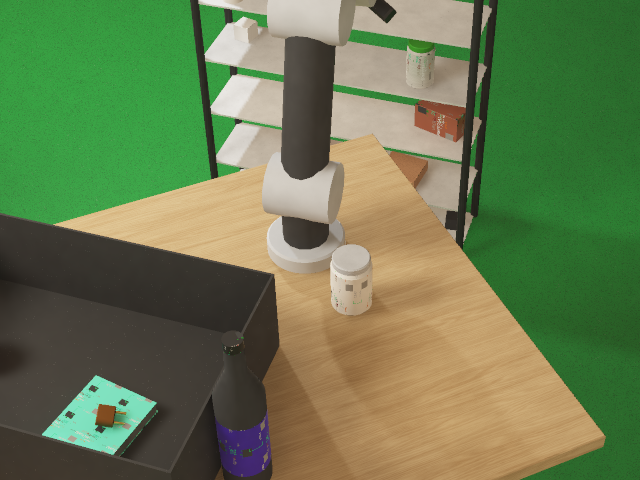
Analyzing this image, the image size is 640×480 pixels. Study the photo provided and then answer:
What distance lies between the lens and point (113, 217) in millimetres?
2145

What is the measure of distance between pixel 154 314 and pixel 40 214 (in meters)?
1.505

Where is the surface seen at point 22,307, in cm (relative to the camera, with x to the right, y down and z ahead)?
(-52.5, 11.9, 196.9)

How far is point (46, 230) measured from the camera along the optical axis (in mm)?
1886

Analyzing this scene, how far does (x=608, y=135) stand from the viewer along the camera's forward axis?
3.540 m

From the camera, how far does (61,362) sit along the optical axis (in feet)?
6.144

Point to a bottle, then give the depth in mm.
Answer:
[241, 416], 1554 mm

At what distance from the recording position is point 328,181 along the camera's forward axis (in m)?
1.908

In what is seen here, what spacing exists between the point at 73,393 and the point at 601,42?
2699mm

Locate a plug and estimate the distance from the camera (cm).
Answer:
(107, 416), 173.6 cm

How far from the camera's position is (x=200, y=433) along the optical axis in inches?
62.49

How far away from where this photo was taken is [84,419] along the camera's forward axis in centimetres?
175.6

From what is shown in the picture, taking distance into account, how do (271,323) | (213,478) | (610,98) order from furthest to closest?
(610,98) → (271,323) → (213,478)

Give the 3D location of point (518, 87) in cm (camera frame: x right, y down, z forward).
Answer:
(66.6, -51.1, 374.4)

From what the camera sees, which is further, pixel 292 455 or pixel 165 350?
pixel 165 350

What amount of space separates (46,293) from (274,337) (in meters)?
0.442

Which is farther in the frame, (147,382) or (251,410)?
(147,382)

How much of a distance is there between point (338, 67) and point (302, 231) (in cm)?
104.4

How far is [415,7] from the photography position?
110.62 inches
